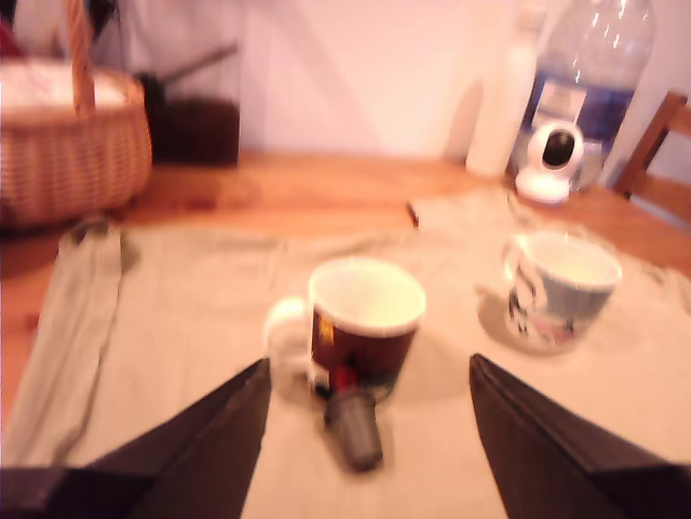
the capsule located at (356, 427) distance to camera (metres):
0.301
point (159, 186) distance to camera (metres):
0.608
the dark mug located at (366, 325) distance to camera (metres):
0.304
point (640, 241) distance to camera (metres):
0.694
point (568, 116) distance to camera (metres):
0.756
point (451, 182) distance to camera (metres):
0.787
